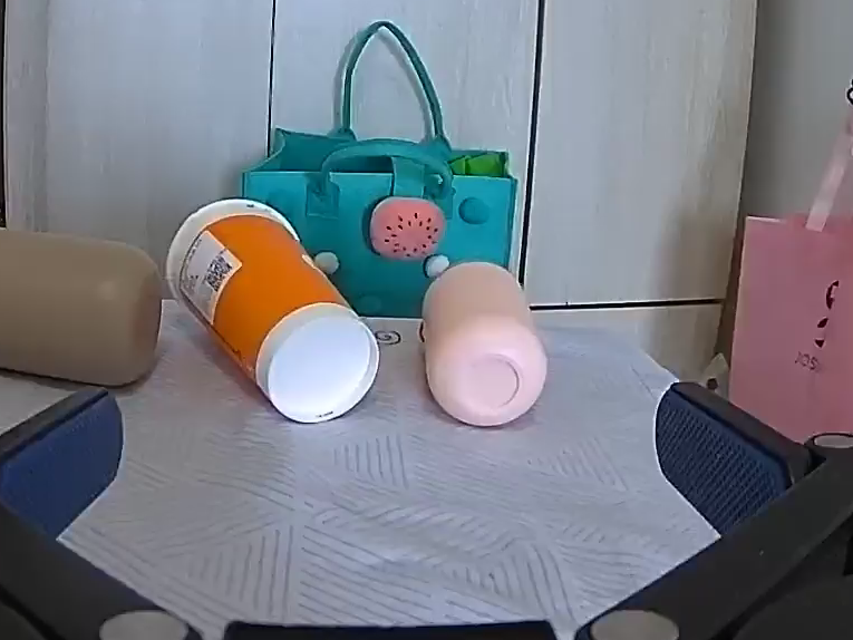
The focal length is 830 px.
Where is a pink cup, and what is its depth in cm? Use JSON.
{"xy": [484, 351], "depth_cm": 38.9}
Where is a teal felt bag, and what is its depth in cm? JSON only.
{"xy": [354, 195], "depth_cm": 87.0}
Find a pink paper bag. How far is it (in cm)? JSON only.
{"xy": [831, 296], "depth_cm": 83.8}
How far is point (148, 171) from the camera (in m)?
1.033
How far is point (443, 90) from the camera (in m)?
1.071
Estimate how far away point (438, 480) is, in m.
0.347
